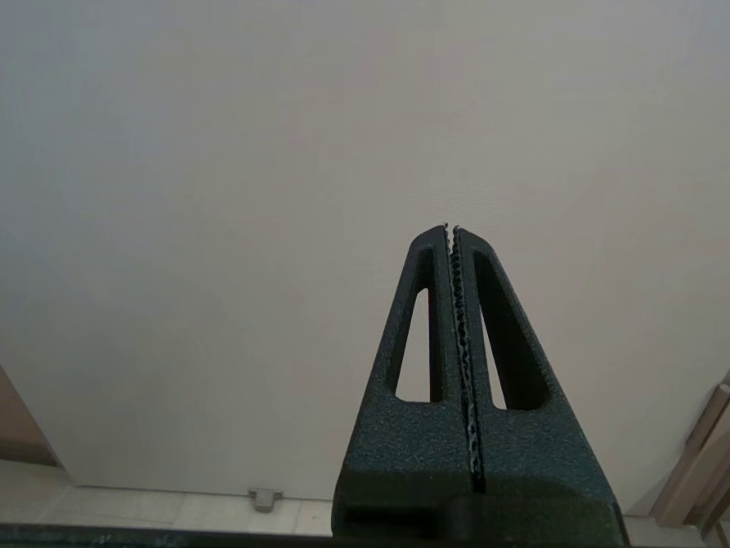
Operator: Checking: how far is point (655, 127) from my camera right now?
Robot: 13.7 in
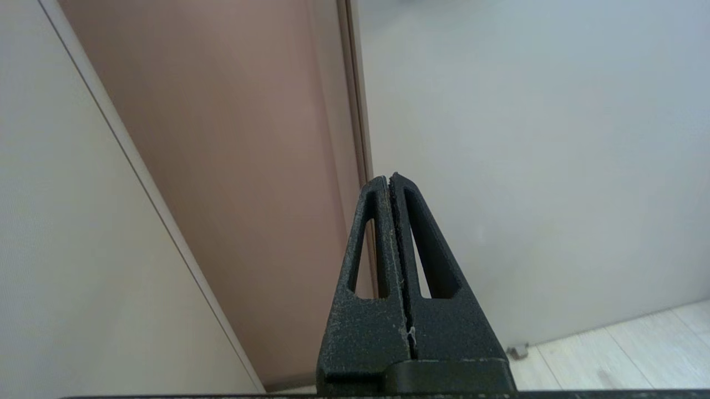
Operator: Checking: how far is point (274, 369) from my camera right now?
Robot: 35.5 in
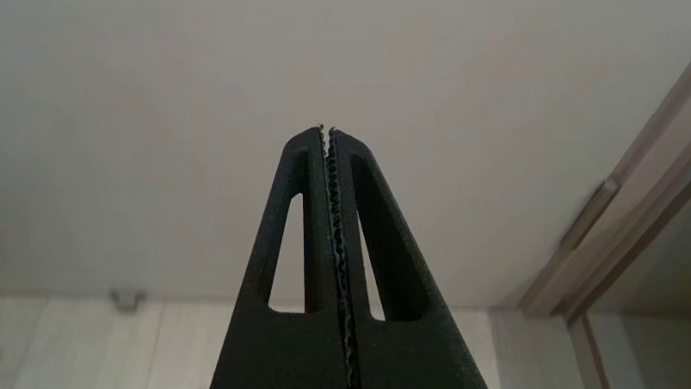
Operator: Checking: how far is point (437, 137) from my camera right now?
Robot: 20.0 in
